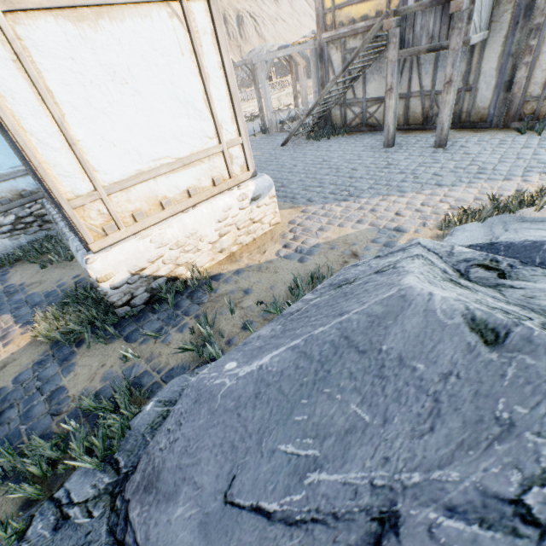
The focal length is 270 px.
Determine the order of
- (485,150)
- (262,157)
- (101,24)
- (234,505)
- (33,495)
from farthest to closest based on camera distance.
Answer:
(262,157) > (485,150) > (101,24) > (33,495) > (234,505)

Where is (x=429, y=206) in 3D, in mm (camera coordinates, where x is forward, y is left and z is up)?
(5020, -2878, 1231)

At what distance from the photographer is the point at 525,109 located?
7.16 m

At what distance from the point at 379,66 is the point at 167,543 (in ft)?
38.0

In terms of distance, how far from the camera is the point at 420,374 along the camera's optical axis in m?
1.23

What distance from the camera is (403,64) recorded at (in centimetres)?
827

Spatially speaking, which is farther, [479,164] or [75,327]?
[479,164]

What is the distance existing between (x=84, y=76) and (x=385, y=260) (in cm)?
380

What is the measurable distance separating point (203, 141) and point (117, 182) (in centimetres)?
144

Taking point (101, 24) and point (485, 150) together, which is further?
point (485, 150)

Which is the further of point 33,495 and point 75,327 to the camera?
point 75,327

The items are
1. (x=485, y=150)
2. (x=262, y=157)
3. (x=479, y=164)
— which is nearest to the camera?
(x=479, y=164)

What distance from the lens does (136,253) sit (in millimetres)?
3873

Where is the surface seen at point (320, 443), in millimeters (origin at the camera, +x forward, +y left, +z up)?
(1348, -234, -840)

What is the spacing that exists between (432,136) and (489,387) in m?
9.35

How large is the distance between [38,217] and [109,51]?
559cm

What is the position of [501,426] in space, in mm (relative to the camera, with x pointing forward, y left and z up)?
(1070, -895, -604)

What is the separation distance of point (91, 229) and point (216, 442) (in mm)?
3319

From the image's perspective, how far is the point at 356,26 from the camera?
28.0 feet

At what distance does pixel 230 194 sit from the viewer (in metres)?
4.65

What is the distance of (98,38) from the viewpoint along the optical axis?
3.06 m

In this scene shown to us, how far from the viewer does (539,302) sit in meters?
1.41

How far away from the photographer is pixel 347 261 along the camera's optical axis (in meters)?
4.17
